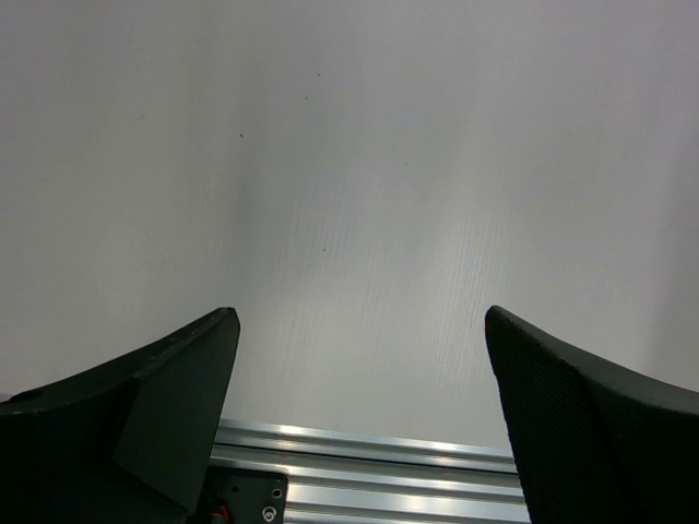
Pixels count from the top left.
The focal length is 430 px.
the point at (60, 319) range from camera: 37 cm
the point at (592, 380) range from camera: 8 cm
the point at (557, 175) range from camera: 39 cm
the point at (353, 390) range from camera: 41 cm
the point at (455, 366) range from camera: 41 cm
